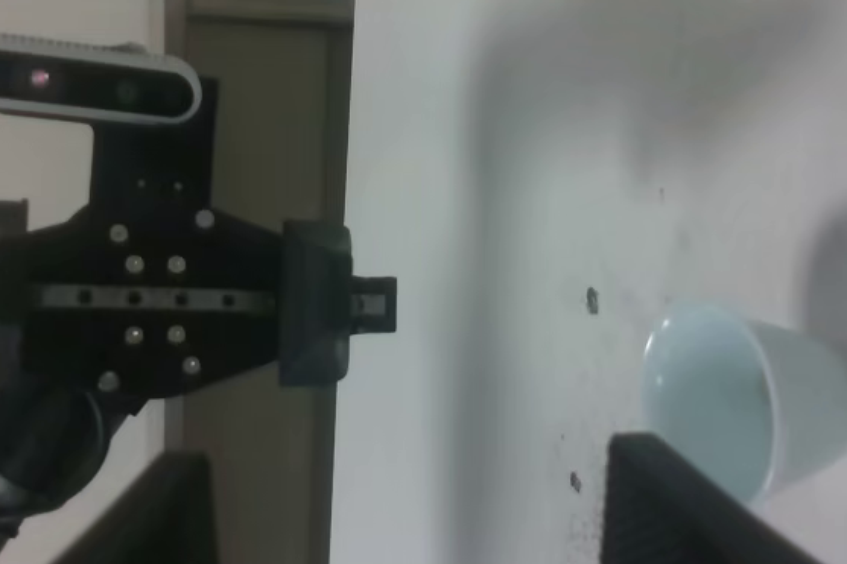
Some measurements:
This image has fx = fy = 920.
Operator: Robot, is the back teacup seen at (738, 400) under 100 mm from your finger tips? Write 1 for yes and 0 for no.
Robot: 0
